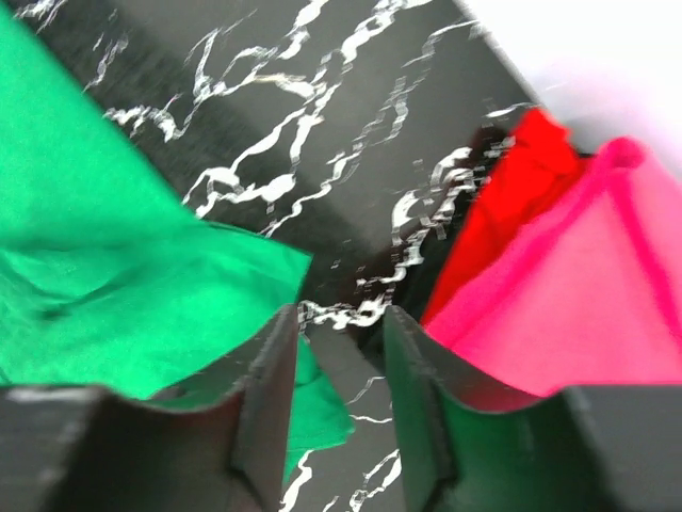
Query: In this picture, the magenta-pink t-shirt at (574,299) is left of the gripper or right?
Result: Right!
